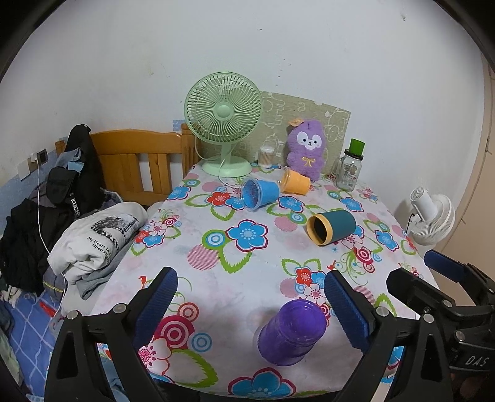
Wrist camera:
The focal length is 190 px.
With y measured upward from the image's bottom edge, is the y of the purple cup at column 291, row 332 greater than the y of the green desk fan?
no
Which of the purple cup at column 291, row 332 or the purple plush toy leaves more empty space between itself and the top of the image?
the purple cup
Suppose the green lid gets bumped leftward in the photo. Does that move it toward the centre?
yes
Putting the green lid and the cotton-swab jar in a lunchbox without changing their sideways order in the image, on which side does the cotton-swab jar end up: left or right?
left
